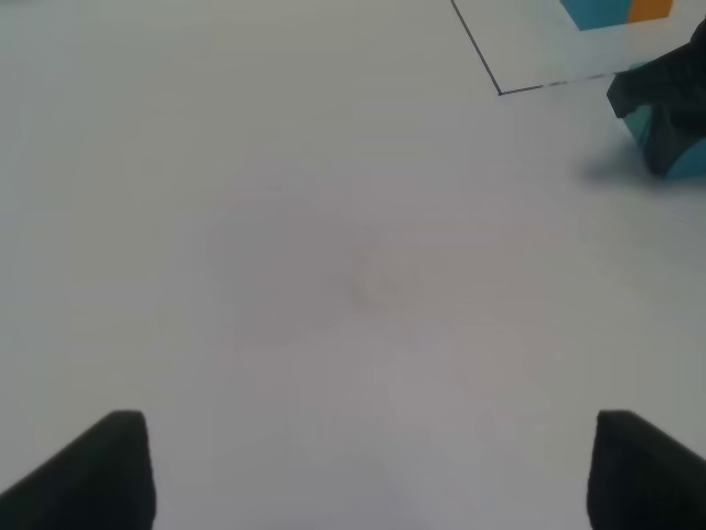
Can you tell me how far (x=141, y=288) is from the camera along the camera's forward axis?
42.2 cm

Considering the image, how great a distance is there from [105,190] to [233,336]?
158 millimetres

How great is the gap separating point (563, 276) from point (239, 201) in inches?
8.75

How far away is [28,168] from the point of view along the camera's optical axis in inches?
19.18

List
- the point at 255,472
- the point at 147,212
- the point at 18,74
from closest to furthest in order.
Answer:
the point at 255,472, the point at 147,212, the point at 18,74

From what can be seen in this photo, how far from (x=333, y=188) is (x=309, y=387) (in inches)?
6.12

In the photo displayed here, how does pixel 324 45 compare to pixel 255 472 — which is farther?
pixel 324 45

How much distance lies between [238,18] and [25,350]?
34.7cm

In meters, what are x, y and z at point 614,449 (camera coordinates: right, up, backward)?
(0.043, -0.030, -0.113)

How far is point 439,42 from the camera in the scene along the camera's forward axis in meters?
0.57

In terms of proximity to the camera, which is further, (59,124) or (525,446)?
(59,124)

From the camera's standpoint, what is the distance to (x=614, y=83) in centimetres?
43.9

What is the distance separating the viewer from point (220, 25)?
0.59 meters

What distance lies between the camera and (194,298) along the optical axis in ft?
1.37

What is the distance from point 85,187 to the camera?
0.48 metres

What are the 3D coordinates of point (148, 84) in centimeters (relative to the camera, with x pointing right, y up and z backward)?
(-17.0, 14.9, -54.3)

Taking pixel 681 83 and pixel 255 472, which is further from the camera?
pixel 681 83

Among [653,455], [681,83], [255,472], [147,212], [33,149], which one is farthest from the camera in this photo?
[33,149]

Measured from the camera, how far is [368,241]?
0.44 m

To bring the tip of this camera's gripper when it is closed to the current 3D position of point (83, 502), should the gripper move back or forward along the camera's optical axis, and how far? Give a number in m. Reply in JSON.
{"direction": "back", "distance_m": 0.030}

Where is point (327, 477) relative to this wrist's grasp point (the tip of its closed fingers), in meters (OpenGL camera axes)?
(-0.020, -0.078, -0.225)

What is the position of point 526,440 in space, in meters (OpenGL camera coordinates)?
(0.089, -0.091, -0.360)

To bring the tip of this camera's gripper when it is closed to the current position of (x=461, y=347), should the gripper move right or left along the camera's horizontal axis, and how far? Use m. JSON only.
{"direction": "right", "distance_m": 0.057}

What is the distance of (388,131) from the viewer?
20.02 inches

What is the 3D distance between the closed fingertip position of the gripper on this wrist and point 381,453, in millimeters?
242

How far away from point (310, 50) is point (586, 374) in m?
0.35

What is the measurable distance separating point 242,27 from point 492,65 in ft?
0.72
